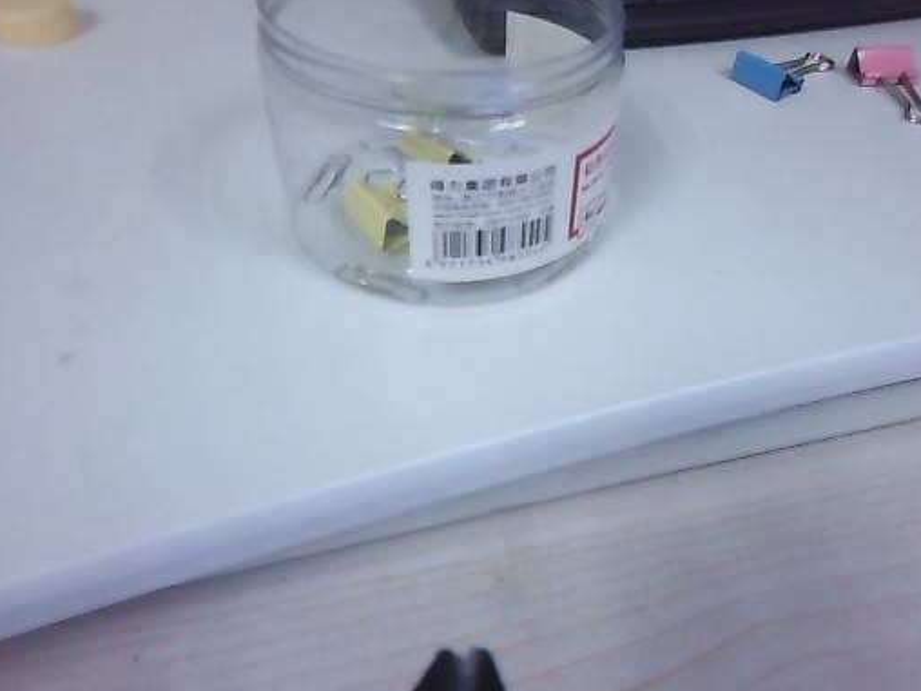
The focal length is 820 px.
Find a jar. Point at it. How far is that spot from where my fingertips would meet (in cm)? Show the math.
Where the fingertips would meet: at (467, 675), depth ≈ 9.5 cm
Jar: at (439, 111), depth ≈ 19.4 cm
Ahead = object depth - fingertip depth = 19.4 - 9.5 = 9.9 cm
Right of the fingertips ≈ -1.6 cm
Down from the fingertips ≈ -9.3 cm
Distance = √(ahead² + right² + down²) = √(9.9² + (-1.6)² + (-9.3)²) = 13.7 cm
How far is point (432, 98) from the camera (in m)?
0.19
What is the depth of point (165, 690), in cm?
20.9
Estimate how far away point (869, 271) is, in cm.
25.5
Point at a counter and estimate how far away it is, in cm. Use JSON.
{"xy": [135, 379], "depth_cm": 20.7}
